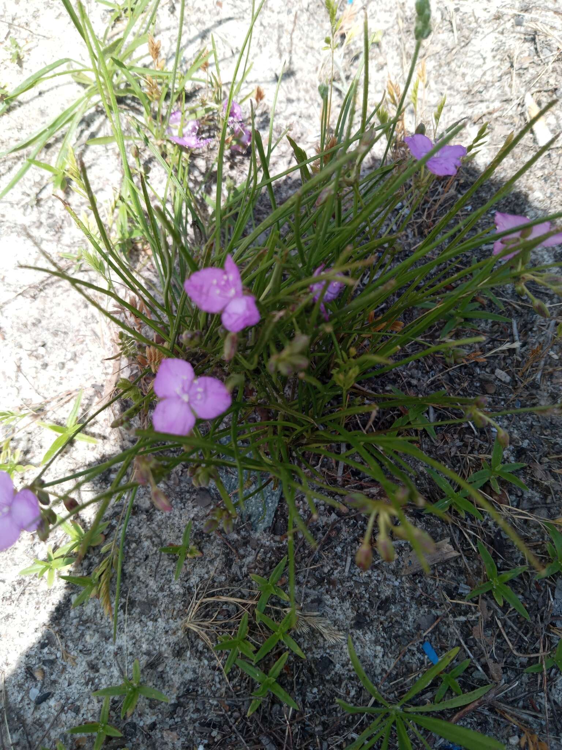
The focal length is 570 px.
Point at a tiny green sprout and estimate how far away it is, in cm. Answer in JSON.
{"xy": [499, 583], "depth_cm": 27.5}
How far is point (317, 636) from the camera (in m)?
0.279
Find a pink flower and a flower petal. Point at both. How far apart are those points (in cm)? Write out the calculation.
Pink flower: pixel (186, 397), depth ~ 20.1 cm
Flower petal: pixel (212, 289), depth ~ 19.8 cm
Offset across the image ~ 3.9 cm
Depth offset = 20.1 - 19.8 = 0.3 cm
Straight-line distance = sqrt(offset across the image**2 + depth offset**2) = sqrt(3.9**2 + 0.3**2) = 3.9 cm
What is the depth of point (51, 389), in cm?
33.6
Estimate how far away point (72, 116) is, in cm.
37.6
